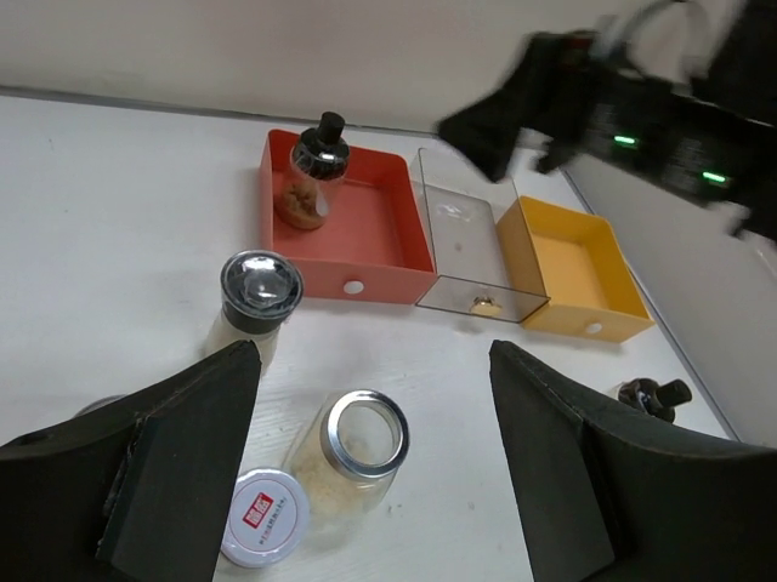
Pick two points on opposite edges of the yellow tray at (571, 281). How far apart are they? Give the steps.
Actual span ≈ 21.9 cm
Edge pixels: (533, 199), (593, 337)
Apparent span = √((593 - 533)² + (337 - 199)²) = 150 px
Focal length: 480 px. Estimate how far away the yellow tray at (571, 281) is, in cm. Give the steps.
Distance = focal length × actual span / apparent span = 480 × 21.9 / 150 = 70.1 cm
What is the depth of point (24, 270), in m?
0.411
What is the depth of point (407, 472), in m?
0.457
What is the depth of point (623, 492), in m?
0.068
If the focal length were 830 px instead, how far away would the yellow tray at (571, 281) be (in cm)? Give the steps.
Distance = focal length × actual span / apparent span = 830 × 21.9 / 150 = 121.2 cm
